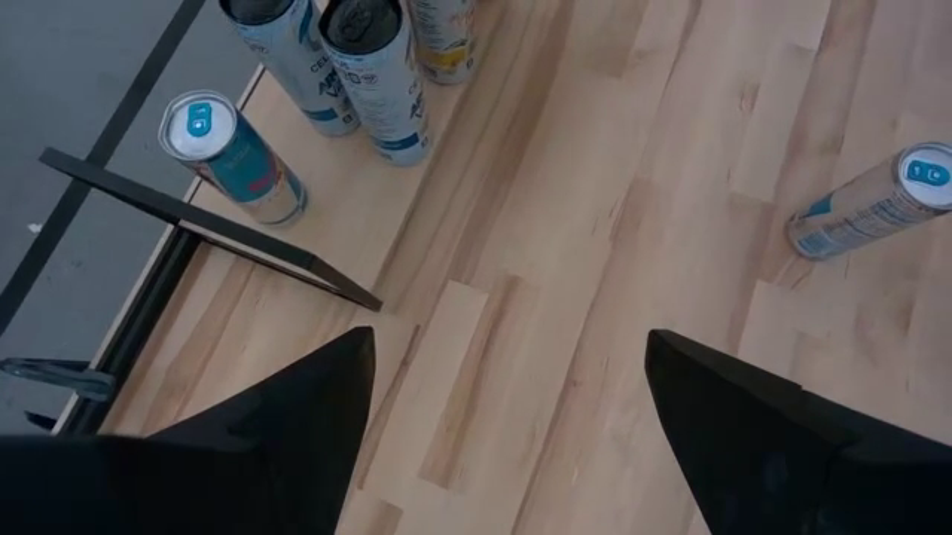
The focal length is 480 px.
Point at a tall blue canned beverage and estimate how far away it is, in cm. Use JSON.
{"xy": [365, 24], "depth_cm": 30.1}
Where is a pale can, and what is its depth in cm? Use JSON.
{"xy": [435, 24], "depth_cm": 38.9}
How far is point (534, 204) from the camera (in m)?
0.480
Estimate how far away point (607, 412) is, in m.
0.429
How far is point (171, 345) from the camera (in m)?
0.455
